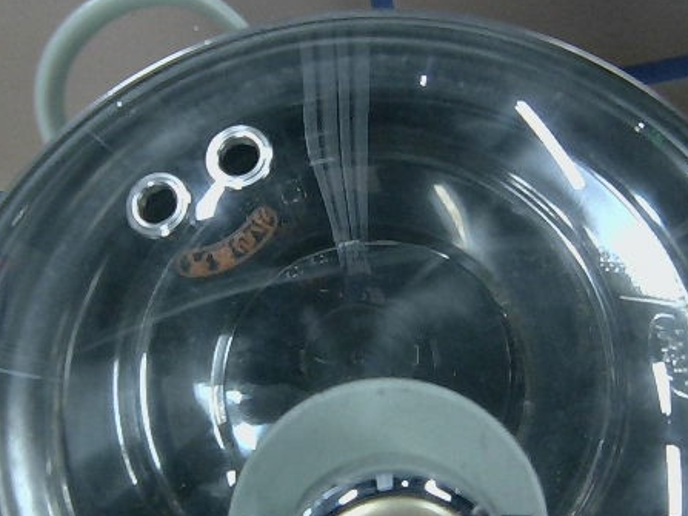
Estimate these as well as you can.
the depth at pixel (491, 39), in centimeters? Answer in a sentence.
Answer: From where the picture was taken, pixel (491, 39) is about 19.5 cm away.
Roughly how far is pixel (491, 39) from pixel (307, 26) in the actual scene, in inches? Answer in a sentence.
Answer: The real-world distance between pixel (491, 39) and pixel (307, 26) is approximately 2.0 in.
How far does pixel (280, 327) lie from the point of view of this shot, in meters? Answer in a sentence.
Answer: Along the camera's viewing axis, pixel (280, 327) is 0.278 m out.
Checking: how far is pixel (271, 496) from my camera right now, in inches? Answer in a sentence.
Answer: From the lens, pixel (271, 496) is about 6.2 in away.
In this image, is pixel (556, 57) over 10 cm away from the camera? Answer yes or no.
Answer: yes
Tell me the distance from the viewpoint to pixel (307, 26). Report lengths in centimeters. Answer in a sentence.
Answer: The camera sees pixel (307, 26) at a depth of 19.5 cm.
